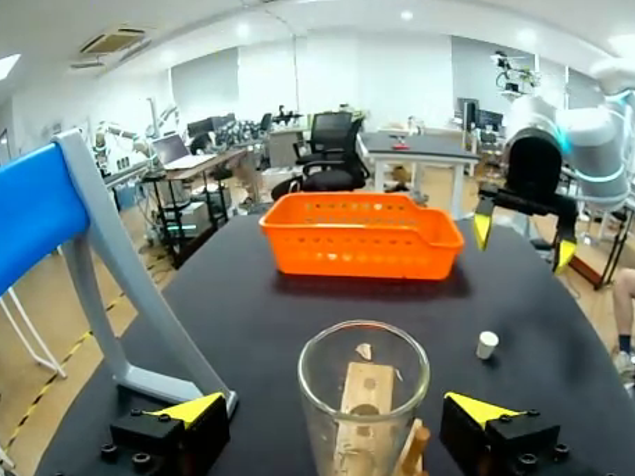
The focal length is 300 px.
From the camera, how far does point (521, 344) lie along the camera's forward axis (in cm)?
27.9

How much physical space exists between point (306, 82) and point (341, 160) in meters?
3.293

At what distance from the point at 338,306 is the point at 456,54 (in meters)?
5.477

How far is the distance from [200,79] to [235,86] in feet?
2.710

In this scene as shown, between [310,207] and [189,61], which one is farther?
[189,61]

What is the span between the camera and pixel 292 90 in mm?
4796

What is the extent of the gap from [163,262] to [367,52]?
4.491 meters

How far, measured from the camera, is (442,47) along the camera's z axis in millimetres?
3999

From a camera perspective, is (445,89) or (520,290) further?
(445,89)

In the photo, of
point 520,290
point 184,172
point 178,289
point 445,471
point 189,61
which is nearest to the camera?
point 445,471

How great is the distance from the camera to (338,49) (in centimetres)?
434.2

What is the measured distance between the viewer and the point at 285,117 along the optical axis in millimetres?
4229

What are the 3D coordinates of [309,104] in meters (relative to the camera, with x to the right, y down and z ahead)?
(-0.167, -2.373, 4.837)

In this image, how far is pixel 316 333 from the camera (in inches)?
13.10

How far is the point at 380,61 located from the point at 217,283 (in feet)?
16.829

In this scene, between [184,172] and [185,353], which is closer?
[185,353]

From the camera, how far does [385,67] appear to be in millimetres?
4350

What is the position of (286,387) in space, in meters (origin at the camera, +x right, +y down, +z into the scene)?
(-0.032, 0.147, 0.263)

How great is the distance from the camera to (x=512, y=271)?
0.428 m

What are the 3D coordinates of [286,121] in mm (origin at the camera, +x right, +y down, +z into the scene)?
(-477, -1819, 4302)

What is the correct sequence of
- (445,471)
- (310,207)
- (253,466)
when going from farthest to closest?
(310,207) > (253,466) > (445,471)

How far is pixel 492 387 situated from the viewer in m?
0.233

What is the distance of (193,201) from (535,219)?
3577 mm
